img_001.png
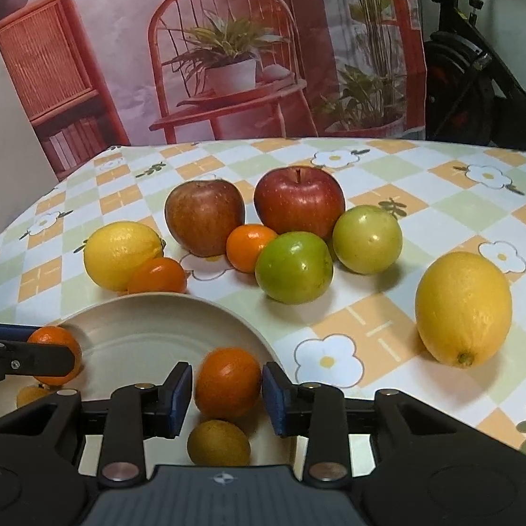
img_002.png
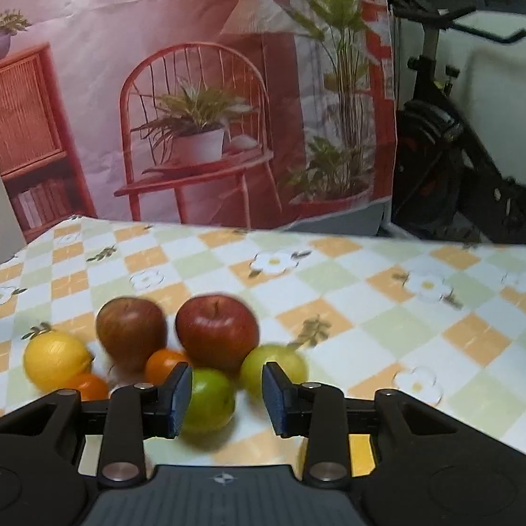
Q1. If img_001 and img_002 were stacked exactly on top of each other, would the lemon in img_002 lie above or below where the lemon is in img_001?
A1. below

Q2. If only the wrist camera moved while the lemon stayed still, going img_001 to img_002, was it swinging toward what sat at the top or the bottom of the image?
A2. the top

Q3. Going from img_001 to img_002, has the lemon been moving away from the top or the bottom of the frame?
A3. the top

